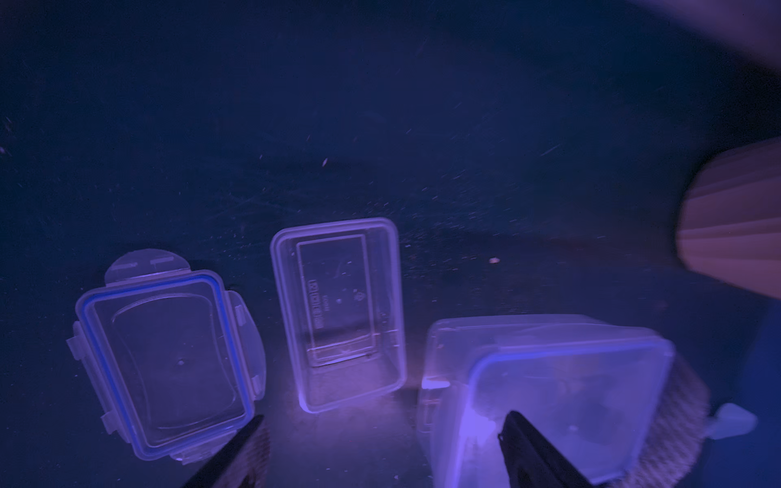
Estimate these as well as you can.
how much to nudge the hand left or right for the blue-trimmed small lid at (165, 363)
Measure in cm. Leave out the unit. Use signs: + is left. +16.9
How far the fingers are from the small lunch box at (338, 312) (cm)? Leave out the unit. 15.0
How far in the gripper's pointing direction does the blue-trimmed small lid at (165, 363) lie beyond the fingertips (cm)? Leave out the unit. 9.3
